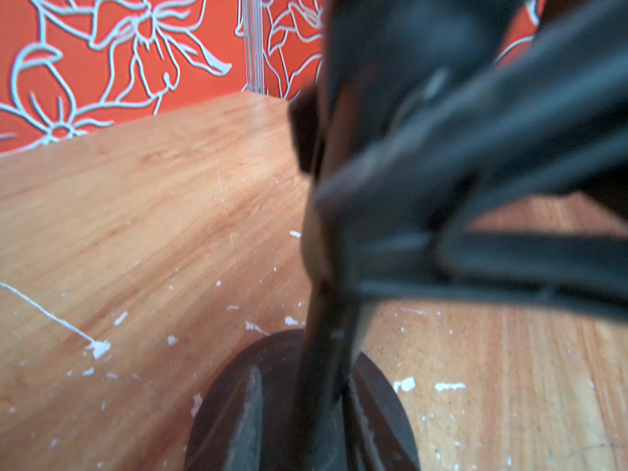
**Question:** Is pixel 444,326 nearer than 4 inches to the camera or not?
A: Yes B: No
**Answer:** B

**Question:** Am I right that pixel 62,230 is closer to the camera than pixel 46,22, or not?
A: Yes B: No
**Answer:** A

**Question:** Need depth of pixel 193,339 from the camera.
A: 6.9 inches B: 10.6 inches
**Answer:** A

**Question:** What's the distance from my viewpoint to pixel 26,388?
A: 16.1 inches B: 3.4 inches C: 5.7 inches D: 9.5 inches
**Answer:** C

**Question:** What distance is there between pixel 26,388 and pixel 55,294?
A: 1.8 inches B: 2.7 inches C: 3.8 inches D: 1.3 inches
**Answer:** B

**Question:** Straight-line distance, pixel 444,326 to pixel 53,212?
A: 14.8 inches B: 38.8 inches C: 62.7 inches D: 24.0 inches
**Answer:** A

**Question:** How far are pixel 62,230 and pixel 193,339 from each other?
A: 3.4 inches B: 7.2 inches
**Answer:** B

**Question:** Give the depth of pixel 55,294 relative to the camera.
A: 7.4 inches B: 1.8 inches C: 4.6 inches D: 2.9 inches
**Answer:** A

